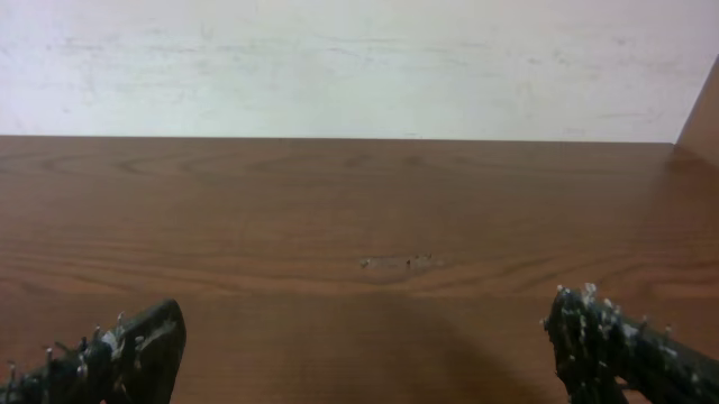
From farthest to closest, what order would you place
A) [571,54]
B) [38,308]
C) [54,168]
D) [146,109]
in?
1. [146,109]
2. [571,54]
3. [54,168]
4. [38,308]

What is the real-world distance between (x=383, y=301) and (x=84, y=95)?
58.4 cm

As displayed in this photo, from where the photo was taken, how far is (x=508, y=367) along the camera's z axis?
0.869 ft

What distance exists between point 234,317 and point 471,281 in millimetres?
213

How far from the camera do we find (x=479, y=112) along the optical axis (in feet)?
1.937

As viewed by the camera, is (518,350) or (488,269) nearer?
(518,350)

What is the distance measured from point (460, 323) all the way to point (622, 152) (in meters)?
0.489

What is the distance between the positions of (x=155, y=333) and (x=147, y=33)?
58.5 centimetres

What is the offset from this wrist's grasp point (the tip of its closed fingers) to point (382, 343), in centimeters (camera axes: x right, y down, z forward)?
(2.0, 7.6, 18.6)

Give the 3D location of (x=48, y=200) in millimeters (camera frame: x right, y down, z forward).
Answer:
(-376, 0, 442)

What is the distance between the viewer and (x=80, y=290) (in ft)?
1.049

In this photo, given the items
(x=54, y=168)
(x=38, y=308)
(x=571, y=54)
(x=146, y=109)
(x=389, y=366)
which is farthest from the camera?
(x=146, y=109)

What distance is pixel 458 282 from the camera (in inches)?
13.30

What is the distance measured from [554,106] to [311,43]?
1.301 feet

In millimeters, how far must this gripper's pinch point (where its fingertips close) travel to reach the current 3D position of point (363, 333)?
206

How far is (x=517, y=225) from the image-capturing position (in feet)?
1.363

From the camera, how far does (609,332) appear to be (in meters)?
0.072

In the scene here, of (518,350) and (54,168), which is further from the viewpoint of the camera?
(54,168)

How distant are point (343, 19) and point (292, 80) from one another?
0.382ft

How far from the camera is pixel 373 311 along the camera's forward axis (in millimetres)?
307

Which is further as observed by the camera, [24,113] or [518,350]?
[24,113]

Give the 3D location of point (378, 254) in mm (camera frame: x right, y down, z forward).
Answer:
(22, 54, 368)

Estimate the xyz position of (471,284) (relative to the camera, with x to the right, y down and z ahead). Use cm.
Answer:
(10.6, 7.7, 33.5)

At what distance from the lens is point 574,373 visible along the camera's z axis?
84 mm

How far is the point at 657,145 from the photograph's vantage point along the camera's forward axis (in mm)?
613

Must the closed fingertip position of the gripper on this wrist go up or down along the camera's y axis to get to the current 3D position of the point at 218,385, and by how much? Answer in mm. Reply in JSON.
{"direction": "down", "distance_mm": 93}

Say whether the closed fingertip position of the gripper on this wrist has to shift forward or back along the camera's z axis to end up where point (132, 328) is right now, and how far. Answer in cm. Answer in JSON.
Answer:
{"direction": "back", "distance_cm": 1.8}
